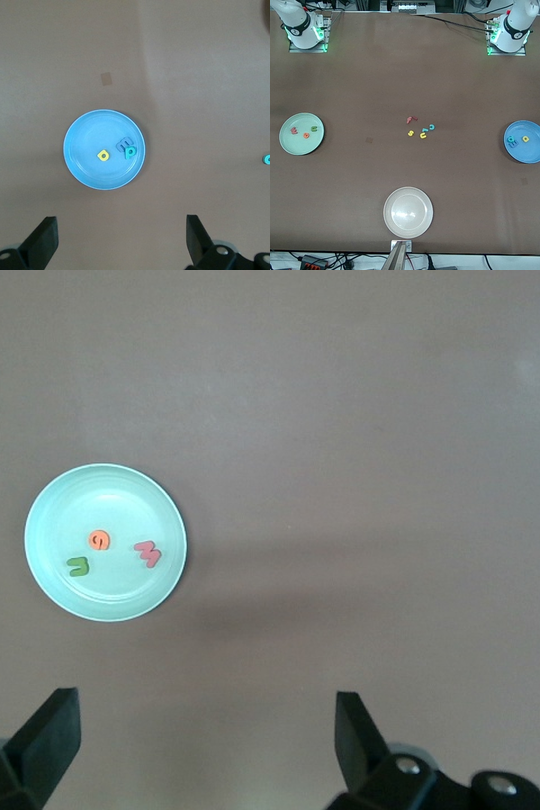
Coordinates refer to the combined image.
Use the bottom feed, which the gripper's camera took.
Q: Of the two, the green plate at (120, 500) and pixel (485, 725), which is closest to the camera? Answer in JSON.
A: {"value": "green plate at (120, 500)"}
Q: Of the two, pixel (359, 738) and pixel (323, 386), which is closest to the camera? Answer in JSON.
A: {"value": "pixel (359, 738)"}
Q: Does pixel (532, 377) lie beyond 33 cm of the camera? Answer in JSON.
A: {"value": true}
Q: i need the depth for pixel (3, 616)
Answer in cm. Answer in JSON.
A: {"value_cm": 55.1}
